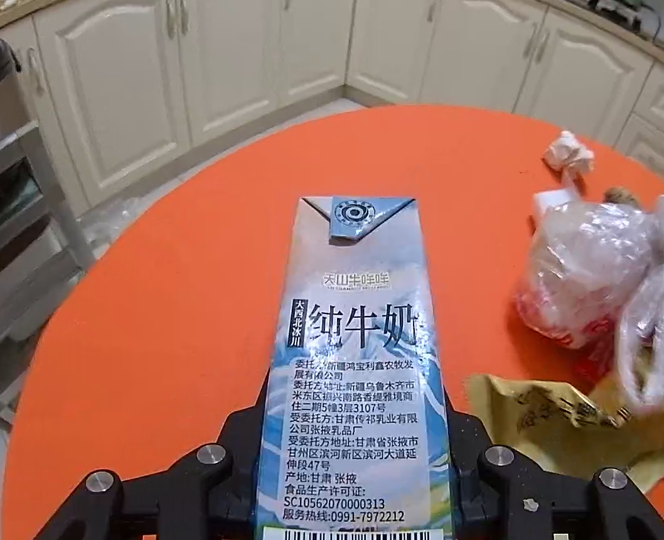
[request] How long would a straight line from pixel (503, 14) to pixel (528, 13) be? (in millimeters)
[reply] They're about 96 millimeters apart.
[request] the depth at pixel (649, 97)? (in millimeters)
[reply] Maybe 905 millimeters.
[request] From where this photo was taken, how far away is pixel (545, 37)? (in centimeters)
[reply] Its depth is about 106.5 centimeters.
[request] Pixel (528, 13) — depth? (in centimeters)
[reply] The depth is 105.5 centimeters.
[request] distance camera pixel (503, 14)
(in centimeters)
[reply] 112.2 centimeters or so.
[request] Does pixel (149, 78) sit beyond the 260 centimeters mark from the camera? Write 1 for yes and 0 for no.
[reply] 0
